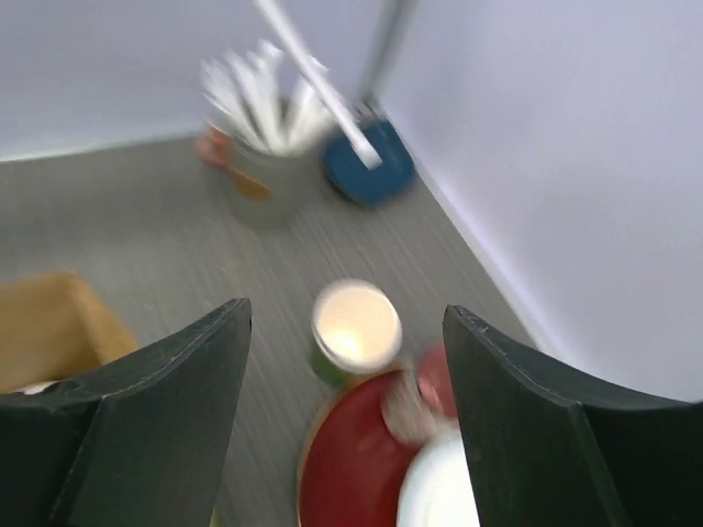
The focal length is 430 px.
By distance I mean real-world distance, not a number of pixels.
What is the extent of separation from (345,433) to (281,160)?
327 mm

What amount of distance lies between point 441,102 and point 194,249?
466mm

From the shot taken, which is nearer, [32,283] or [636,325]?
[32,283]

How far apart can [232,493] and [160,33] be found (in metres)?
0.607

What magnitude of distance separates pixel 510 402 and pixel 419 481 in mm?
413

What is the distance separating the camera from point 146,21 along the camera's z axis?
1.919 ft

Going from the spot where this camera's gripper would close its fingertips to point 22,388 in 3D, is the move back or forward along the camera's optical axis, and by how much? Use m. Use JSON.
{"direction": "forward", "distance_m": 0.177}

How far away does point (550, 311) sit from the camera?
2.137 ft

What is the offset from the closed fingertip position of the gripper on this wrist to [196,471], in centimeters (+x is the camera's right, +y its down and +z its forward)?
(-3.4, 3.1, -4.9)

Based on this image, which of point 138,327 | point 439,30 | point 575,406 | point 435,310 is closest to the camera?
point 575,406

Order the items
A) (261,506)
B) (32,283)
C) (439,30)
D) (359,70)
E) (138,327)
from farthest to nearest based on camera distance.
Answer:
(359,70), (439,30), (138,327), (261,506), (32,283)

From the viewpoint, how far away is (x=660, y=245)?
0.494 meters

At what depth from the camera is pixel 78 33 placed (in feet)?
1.826

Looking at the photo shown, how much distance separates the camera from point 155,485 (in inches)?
3.16

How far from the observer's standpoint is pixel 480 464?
4.24 inches

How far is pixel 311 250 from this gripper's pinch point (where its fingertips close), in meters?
0.475

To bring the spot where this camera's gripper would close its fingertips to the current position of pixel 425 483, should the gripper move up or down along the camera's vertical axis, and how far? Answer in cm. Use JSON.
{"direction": "down", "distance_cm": 21.5}

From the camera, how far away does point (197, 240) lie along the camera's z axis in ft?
1.906

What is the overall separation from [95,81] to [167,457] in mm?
701

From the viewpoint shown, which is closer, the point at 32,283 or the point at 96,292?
the point at 32,283

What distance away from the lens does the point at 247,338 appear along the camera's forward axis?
0.492 feet

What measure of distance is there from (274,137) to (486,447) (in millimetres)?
518

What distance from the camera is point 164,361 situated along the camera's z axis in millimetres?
90

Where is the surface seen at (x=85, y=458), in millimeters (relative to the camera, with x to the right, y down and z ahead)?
(-37, 27, 59)

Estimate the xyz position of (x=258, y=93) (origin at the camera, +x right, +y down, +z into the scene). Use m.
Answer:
(-0.118, -0.211, 0.535)

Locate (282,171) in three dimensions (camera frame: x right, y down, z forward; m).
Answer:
(-0.087, -0.113, 0.534)

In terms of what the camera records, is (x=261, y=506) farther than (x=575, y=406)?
Yes
